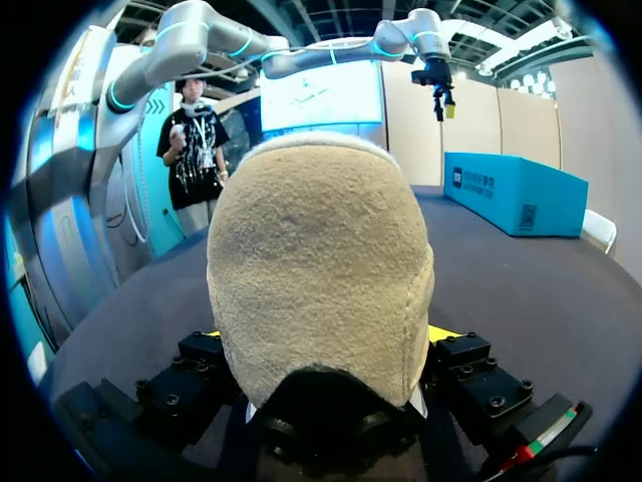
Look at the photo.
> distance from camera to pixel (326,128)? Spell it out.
six feet
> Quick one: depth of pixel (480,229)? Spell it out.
one foot
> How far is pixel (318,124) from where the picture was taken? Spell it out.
five feet
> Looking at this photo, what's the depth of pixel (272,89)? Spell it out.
five feet
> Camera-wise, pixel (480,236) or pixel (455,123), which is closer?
pixel (480,236)
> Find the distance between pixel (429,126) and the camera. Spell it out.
six feet
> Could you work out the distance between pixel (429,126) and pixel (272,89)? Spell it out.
five feet
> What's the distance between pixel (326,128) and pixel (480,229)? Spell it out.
six feet
